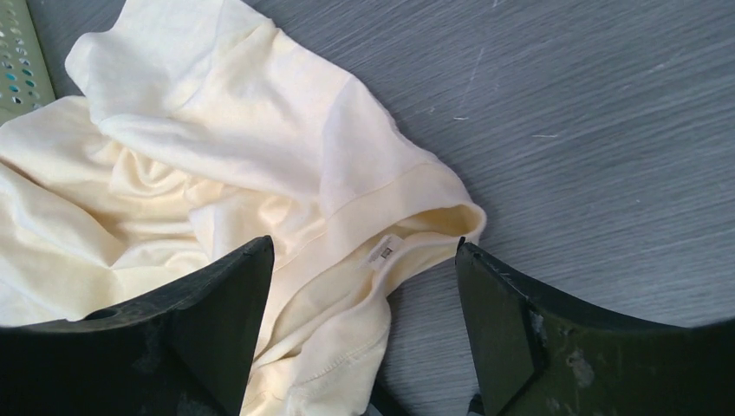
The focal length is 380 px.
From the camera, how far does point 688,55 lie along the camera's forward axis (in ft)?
0.59

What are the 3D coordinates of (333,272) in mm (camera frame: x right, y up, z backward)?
(-22, -39, -229)

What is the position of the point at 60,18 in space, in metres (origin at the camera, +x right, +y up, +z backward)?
(-0.338, 0.208, -0.406)

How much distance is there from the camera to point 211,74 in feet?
0.88

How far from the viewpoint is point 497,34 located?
21.8 centimetres

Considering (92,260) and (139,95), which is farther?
(139,95)

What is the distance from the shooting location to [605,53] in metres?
0.19

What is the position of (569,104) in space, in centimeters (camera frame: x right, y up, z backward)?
(10.7, 5.6, -19.9)

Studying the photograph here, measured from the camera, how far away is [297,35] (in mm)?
275

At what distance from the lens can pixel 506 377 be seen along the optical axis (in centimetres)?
9.5

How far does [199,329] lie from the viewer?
0.287 ft

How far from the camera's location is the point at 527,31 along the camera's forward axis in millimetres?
211

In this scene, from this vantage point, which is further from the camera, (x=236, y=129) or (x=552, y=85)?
(x=236, y=129)

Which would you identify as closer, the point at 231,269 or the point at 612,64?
the point at 231,269

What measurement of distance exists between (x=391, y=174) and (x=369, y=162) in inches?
0.72

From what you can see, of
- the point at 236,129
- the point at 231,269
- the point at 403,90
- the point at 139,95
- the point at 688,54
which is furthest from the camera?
the point at 139,95

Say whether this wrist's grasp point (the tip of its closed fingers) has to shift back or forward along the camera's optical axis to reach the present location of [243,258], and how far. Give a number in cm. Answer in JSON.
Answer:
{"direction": "back", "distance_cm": 3.0}

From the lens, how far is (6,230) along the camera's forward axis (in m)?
0.29

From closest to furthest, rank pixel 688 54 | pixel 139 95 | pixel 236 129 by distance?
1. pixel 688 54
2. pixel 236 129
3. pixel 139 95

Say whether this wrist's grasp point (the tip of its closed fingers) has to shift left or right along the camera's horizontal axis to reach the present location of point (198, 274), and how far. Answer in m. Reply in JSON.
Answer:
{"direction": "left", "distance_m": 0.045}

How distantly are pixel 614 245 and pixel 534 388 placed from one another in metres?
0.14

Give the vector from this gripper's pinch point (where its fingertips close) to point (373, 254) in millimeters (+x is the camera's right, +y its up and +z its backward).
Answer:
(5, -10, -70)

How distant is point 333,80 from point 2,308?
1.132ft

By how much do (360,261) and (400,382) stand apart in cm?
7.6

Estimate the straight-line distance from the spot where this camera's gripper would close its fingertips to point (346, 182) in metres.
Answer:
0.08

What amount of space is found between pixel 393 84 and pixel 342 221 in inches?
3.74

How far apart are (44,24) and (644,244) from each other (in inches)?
23.40
